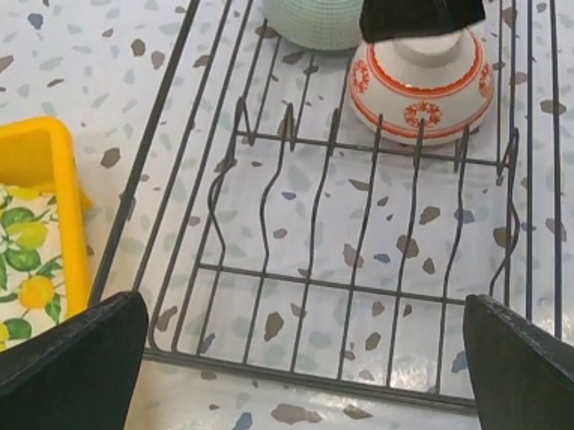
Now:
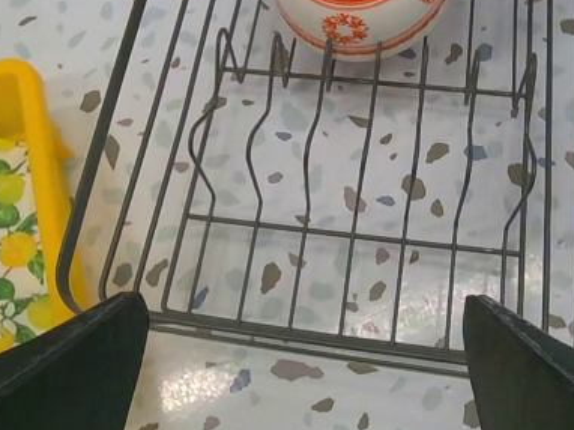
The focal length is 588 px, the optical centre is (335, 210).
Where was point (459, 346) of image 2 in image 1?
[449, 390]
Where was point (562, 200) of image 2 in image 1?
[542, 262]
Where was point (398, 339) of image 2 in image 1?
[393, 385]
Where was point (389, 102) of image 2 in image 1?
[385, 168]
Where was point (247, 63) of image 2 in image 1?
[257, 128]
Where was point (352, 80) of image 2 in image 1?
[352, 147]
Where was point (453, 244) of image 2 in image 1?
[443, 297]
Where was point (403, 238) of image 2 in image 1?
[398, 291]
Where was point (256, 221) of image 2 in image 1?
[262, 272]
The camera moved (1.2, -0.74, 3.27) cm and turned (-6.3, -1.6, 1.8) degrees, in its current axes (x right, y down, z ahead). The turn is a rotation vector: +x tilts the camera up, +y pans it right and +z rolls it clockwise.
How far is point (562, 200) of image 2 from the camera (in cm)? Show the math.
Match in image 1: (542, 262)
Lens distortion: small
Corrected for the turn = (542, 262) rotated by (6.3, 1.6, -1.8) degrees = (561, 191)
Shift in y = 191 - 200 = -9 px, too small to triangulate
Depth ≈ 38.2 cm
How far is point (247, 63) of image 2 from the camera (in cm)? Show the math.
Match in image 1: (257, 128)
Lens distortion: small
Corrected for the turn = (257, 128) rotated by (6.3, 1.6, -1.8) degrees = (269, 63)
Shift in x = 269 - 247 = 22 px
Pixels from centre = 269 - 335 = -66 px
Depth = (focal length * move right - pixels from centre * move ahead) / shift = (588 * 1.2 - (-66) * 3.27) / 22 = (705.6 - (-215.82)) / 22 = 921.42 / 22 = 41.9 cm
